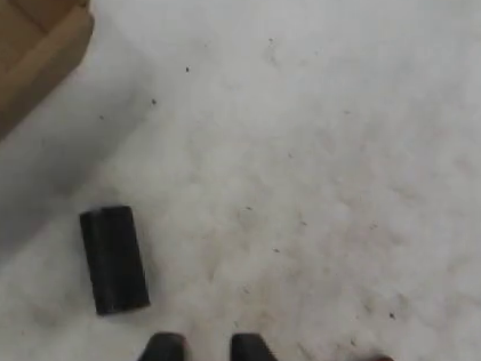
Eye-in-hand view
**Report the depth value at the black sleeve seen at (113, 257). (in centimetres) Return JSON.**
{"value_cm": 19.9}

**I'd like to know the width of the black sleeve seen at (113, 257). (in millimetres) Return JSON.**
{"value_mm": 19}

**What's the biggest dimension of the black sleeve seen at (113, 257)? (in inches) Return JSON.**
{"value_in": 1.5}

